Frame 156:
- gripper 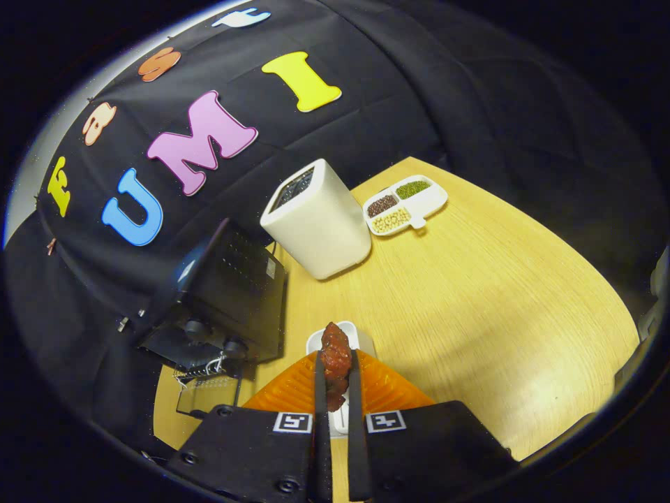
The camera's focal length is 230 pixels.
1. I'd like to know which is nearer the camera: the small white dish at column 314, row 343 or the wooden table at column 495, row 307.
wooden table
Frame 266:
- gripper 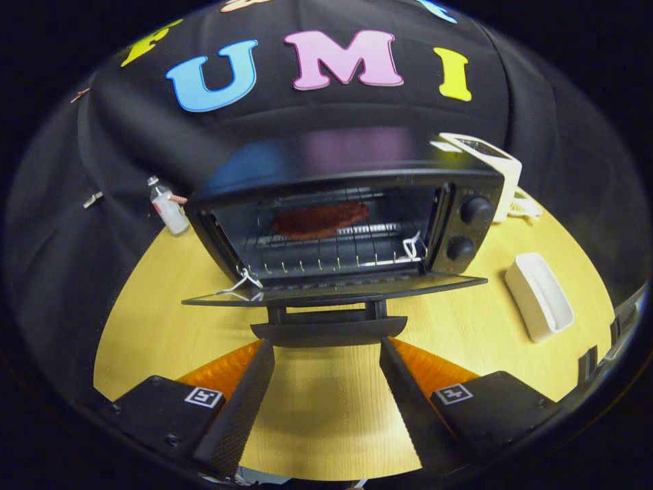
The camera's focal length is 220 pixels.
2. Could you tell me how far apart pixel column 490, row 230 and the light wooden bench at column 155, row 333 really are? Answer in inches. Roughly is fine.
28
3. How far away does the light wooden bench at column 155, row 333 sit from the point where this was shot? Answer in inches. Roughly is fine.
11
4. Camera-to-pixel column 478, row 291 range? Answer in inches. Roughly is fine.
11
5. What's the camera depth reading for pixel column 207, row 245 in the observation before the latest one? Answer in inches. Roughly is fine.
13
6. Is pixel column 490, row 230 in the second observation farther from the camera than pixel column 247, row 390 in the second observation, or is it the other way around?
pixel column 490, row 230 in the second observation
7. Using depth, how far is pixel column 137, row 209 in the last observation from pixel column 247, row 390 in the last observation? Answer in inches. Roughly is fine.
40
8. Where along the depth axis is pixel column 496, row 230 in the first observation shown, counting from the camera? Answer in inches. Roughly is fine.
10
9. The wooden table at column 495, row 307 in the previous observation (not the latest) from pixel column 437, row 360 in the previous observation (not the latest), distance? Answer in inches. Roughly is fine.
4
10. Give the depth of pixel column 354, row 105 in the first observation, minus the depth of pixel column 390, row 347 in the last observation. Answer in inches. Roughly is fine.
20
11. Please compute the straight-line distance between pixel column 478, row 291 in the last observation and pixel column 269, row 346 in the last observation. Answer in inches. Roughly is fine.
12
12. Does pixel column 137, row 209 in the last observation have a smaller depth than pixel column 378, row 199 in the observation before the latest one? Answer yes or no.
no
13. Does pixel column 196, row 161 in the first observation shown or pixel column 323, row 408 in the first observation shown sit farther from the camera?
pixel column 196, row 161 in the first observation shown
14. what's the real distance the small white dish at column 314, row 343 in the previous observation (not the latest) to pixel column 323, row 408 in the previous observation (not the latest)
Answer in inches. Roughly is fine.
7
